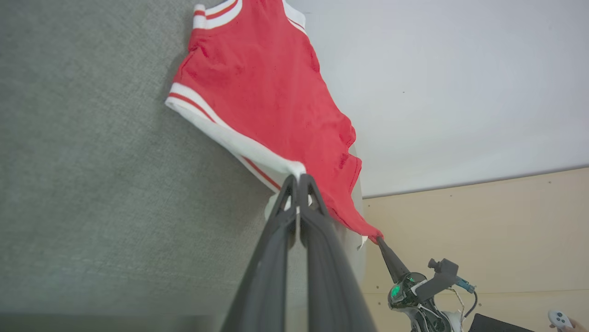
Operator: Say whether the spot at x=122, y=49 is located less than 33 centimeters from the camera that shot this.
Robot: Yes.
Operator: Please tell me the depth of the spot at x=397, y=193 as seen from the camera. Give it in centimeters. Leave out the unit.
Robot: 142.0
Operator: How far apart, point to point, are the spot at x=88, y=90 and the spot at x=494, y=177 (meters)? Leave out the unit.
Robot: 1.670
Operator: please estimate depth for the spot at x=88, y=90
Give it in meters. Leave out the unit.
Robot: 0.122
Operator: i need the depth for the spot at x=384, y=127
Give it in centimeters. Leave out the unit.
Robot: 92.3
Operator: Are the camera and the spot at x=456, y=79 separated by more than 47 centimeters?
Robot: Yes.
